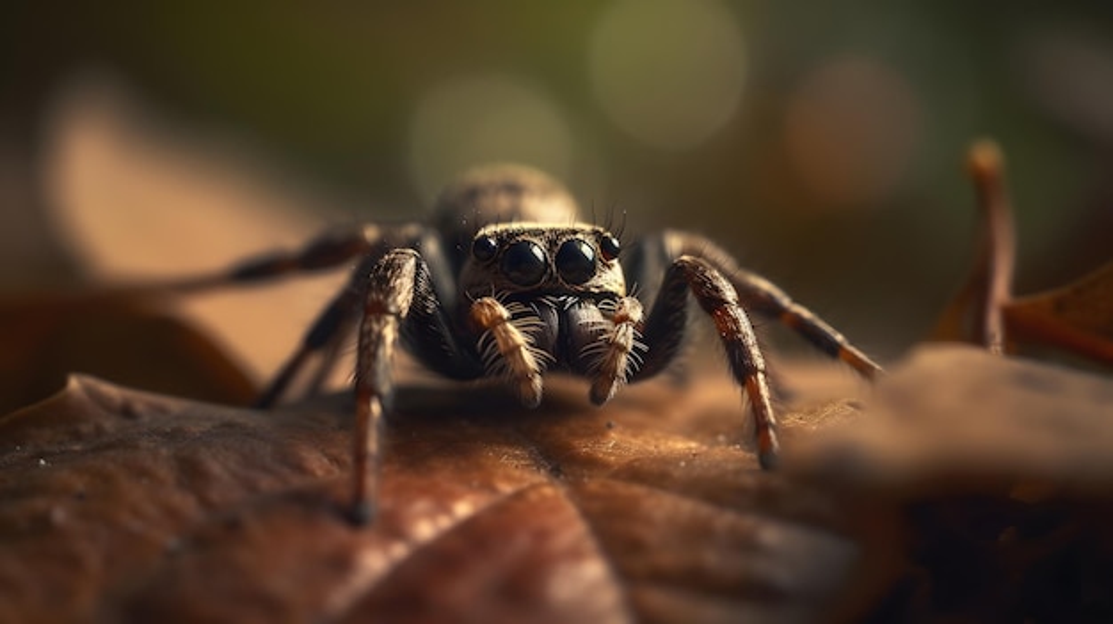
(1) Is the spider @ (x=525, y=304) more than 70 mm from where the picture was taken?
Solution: Nope
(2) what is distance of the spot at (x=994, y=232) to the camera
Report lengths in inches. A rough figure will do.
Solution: 1 in
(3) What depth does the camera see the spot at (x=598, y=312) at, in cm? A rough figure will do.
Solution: 3 cm
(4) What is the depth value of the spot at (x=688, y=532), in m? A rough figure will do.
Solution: 0.02 m
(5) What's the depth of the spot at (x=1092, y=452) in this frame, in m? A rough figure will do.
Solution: 0.02 m
